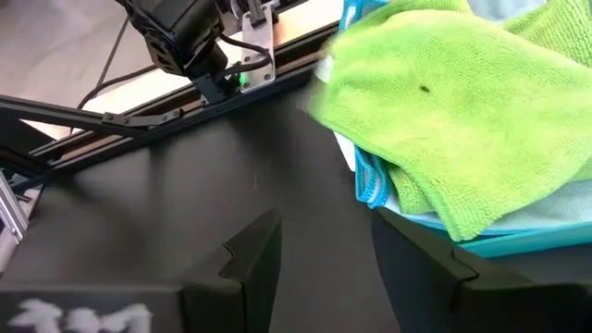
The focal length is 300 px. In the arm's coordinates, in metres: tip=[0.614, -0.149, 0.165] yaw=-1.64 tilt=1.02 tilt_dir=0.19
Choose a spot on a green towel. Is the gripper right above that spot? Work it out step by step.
Green towel: pixel (463, 110)
Where the gripper would land: (390, 301)
Error right in the image ~ 0.078 m
Error up in the image ~ 0.104 m
Image right, in the arm's axes = (cos(yaw), sin(yaw)) = (cos(-1.64), sin(-1.64)) = (-0.069, -0.998)
Image up, in the arm's axes = (-sin(yaw), cos(yaw)) = (0.998, -0.069)
Move = error right * image right + error up * image up = 0.078 * (-0.069, -0.998) + 0.104 * (0.998, -0.069) = (0.098, -0.085) m
Target = tip + move = (0.614, -0.149) + (0.098, -0.085) = (0.712, -0.234) m
Distance to move = sqrt(0.098**2 + (-0.085)**2) = 0.130 m
Lined up (within 0.02 m)? 0.130 >= 0.02, so no
